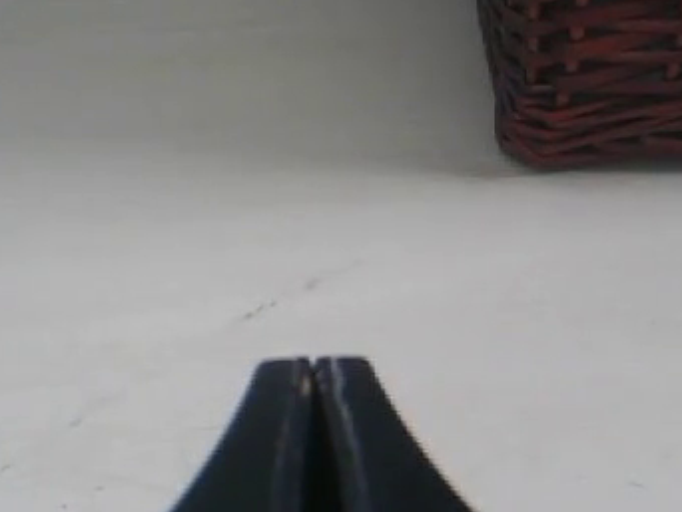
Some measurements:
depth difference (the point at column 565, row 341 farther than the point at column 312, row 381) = 25.6cm
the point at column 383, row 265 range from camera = 40.3cm
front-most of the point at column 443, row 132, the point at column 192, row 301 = the point at column 192, row 301
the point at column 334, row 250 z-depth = 41.2cm
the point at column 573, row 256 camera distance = 40.0cm
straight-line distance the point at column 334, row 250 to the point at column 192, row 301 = 6.3cm
